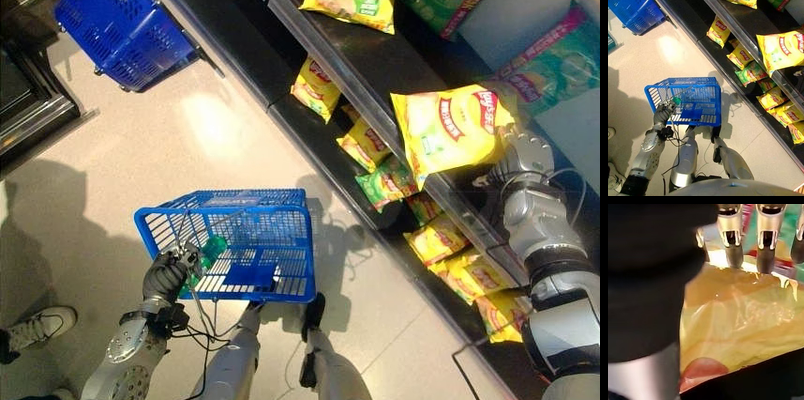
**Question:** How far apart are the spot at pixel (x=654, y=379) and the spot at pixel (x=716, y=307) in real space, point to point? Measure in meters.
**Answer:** 0.065

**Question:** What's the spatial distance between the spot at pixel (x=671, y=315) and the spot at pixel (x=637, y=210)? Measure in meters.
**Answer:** 0.028

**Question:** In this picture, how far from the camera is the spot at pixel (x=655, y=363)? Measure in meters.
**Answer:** 0.068

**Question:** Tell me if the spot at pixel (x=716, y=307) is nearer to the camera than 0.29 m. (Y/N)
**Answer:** Y.

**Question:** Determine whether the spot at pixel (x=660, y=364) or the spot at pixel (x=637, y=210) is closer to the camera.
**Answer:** spot at pixel (x=637, y=210)

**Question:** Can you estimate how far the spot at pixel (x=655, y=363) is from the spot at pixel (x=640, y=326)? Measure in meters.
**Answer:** 0.014

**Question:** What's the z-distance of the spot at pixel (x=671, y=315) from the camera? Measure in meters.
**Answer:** 0.065

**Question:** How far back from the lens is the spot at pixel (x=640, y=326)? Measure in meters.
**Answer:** 0.061

